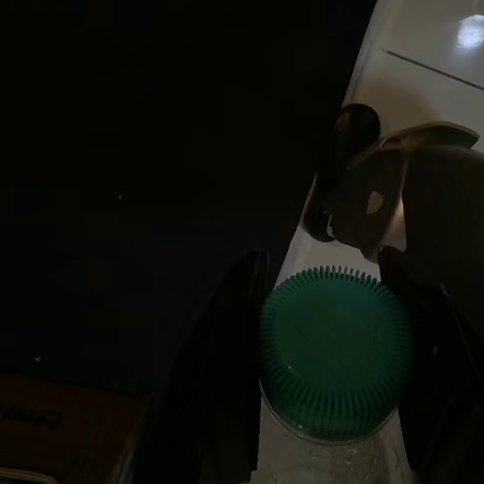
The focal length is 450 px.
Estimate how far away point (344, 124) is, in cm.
55.0
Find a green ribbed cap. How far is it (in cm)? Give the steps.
Location: (335, 333)
Edges: (337, 269), (337, 440)
Apparent size = 440 - 269 = 171 px
Physical size ≈ 3.2 cm
Depth = focal length · physical size / apparent size = 450 · 3.2 / 171 = 8.4 cm
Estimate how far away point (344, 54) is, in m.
0.530
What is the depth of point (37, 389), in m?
0.489
